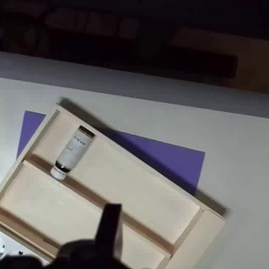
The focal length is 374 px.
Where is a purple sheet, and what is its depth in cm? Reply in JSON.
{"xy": [157, 157], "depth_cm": 52.9}
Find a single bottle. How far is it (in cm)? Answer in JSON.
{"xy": [76, 148], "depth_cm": 49.6}
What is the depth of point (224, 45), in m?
1.302
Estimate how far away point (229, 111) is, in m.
0.527
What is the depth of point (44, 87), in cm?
50.3
